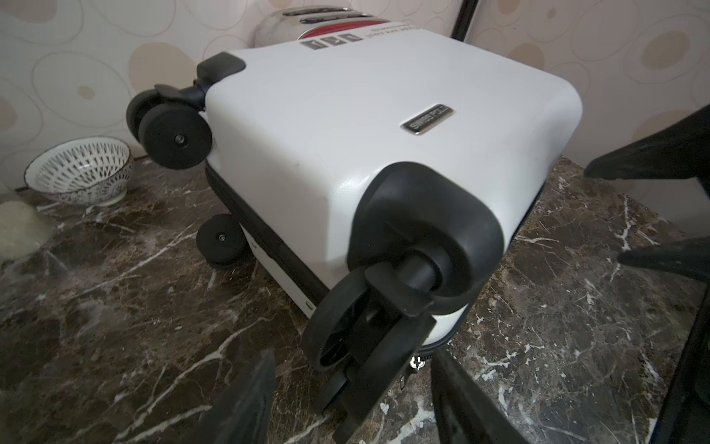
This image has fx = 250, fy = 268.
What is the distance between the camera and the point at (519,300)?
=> Roughly 14.0 inches
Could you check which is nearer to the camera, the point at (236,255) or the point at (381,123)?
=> The point at (381,123)
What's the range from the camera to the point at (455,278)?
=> Roughly 4.9 inches
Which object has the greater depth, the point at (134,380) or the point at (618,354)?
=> The point at (618,354)
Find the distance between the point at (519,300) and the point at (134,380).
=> Roughly 18.7 inches
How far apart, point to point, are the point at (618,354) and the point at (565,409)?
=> Roughly 4.7 inches
